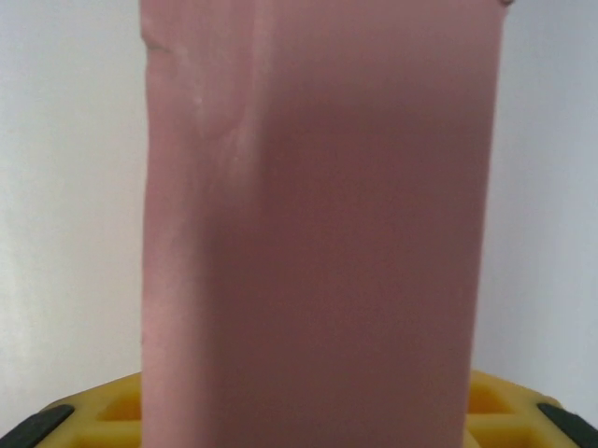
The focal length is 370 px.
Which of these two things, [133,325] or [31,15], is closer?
[31,15]

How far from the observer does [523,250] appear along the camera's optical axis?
20.4cm

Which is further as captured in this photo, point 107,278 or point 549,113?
point 549,113

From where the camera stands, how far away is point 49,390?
4.95 inches

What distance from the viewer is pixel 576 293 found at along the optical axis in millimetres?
228

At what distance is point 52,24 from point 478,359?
24.5 centimetres

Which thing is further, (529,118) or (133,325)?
(529,118)

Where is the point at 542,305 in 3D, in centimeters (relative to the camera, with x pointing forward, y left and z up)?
(21.8, -14.6, -5.0)

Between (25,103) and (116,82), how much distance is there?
0.087 ft

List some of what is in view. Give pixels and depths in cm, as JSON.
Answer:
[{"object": "paper box", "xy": [318, 233], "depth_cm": 5.3}]

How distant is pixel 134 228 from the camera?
0.419ft

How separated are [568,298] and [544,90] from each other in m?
0.129

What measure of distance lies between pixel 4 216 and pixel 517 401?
0.144 metres

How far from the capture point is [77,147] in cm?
11.7

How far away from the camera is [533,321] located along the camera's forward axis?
0.716 feet

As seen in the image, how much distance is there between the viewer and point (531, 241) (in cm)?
20.5

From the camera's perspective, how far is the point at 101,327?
0.422 ft

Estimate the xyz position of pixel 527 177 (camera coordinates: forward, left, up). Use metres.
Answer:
(0.195, -0.122, 0.025)
